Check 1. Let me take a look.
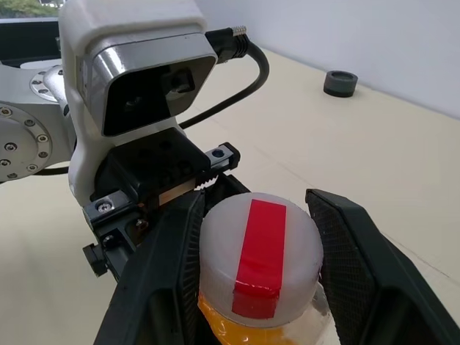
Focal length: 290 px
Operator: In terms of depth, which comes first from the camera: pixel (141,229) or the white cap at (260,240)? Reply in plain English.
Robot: That would be the white cap at (260,240).
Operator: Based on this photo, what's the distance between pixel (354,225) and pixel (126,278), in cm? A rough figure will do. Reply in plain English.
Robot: I get 5 cm.
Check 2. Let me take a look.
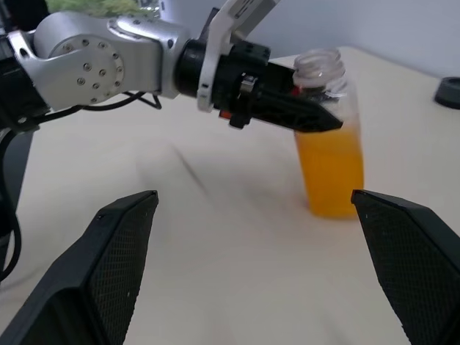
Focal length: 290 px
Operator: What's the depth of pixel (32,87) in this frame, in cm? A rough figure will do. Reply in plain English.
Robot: Somewhere near 20 cm.
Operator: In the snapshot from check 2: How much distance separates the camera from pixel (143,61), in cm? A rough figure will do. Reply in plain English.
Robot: Depth: 22 cm.
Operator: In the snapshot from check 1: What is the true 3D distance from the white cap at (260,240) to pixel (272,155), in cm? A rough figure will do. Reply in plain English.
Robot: Roughly 34 cm.
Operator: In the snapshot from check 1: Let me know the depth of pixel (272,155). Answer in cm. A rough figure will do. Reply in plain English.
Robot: Close to 41 cm.
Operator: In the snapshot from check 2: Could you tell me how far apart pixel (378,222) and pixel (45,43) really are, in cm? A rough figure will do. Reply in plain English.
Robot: Best guess: 23 cm.
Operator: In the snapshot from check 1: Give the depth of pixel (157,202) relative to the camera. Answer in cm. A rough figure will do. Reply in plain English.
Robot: Approximately 13 cm.
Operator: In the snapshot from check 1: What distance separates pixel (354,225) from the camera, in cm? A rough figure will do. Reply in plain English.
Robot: Roughly 7 cm.
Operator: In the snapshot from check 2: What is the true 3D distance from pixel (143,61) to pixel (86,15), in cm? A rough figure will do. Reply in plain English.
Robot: About 5 cm, straight-line.
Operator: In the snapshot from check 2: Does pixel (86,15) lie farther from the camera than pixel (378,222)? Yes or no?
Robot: Yes
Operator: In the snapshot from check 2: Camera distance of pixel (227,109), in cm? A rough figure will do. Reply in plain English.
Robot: 23 cm, roughly.
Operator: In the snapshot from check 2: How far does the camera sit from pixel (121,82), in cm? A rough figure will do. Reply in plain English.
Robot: About 22 cm.
